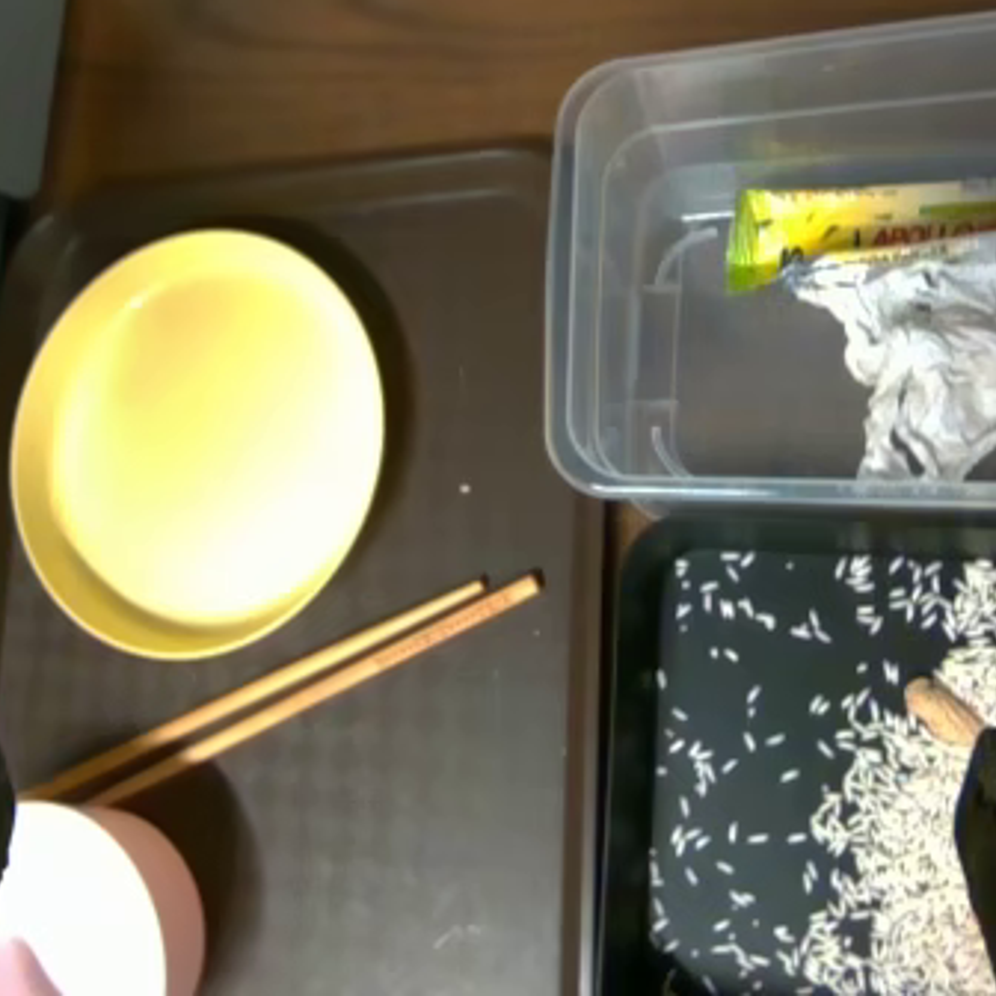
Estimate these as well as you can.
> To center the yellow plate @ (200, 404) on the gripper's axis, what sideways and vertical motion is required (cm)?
left 12.4 / down 8.6
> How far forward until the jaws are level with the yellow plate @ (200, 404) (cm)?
33.0
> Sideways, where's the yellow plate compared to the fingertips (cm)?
left 12.4
